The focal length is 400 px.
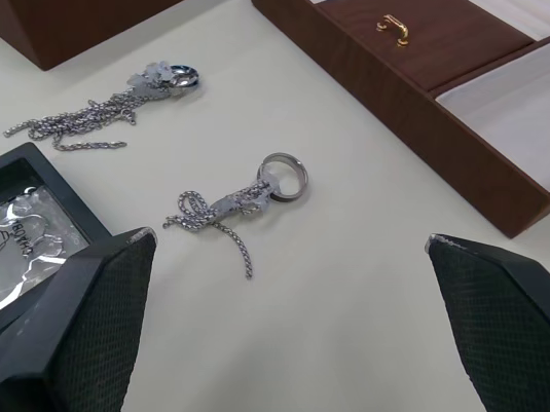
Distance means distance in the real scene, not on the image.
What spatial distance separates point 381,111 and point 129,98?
0.416 feet

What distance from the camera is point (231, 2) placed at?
26.1 centimetres

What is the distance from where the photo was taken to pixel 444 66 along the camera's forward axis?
18.5cm

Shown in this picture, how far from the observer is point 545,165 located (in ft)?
0.63

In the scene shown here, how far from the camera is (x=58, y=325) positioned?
0.06 metres

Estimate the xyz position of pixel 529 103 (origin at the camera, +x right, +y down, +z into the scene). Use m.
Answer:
(0.136, -0.055, 0.217)

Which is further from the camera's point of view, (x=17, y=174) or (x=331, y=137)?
(x=331, y=137)

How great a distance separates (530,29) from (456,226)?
126 millimetres

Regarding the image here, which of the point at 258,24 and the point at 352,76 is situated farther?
the point at 258,24

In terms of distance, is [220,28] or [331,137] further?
[220,28]

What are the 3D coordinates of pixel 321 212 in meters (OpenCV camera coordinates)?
(0.019, 0.003, 0.169)

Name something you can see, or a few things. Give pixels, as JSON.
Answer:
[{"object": "chain", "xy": [236, 200]}]

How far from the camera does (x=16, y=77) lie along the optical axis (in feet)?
0.69

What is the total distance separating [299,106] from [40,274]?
14.0 cm

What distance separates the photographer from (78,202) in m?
0.15

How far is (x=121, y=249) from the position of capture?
8.1 centimetres

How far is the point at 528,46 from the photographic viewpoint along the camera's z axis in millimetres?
201

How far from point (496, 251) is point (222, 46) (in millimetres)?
197
